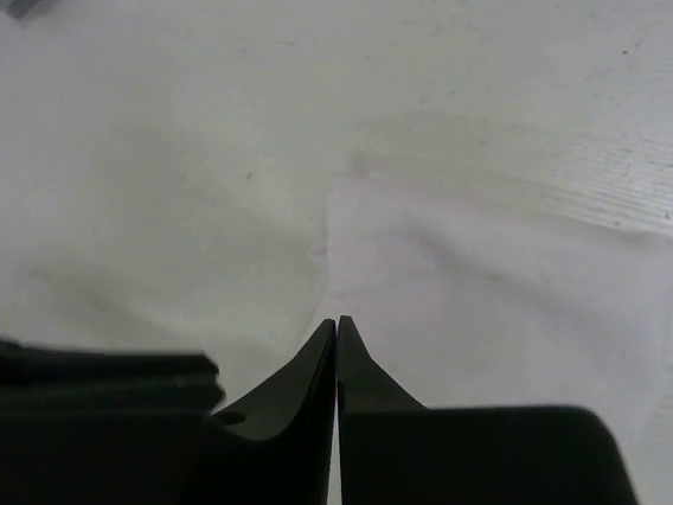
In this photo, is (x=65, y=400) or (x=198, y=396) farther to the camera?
(x=198, y=396)

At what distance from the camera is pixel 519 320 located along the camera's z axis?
24.1cm

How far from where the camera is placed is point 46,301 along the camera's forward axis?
1.290 feet

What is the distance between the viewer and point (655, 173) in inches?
8.57

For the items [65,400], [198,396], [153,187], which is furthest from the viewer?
[153,187]

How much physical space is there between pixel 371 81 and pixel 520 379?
0.19 m

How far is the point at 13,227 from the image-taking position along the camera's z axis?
41.2 cm

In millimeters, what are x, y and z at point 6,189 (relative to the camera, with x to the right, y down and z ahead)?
(-288, -55, 416)

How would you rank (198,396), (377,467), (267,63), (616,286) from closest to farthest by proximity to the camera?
(377,467) < (198,396) < (616,286) < (267,63)

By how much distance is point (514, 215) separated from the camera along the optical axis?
244 mm

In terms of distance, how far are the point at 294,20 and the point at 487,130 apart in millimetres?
144

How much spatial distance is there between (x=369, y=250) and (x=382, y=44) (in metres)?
0.12

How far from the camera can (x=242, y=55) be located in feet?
1.03

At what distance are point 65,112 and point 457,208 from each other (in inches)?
12.82

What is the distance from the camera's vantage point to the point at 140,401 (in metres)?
0.18

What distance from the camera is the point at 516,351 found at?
242mm

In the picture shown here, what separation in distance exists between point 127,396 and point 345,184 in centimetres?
16.6

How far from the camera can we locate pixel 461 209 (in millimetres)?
255

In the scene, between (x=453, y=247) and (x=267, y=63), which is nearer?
(x=453, y=247)

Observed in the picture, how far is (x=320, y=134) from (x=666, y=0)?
0.19 meters

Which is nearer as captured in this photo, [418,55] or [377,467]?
[377,467]

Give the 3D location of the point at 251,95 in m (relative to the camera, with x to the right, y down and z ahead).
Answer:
(-0.055, -0.103, 0.311)

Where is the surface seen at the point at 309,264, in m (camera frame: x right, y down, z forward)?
(-0.016, 0.008, 0.293)
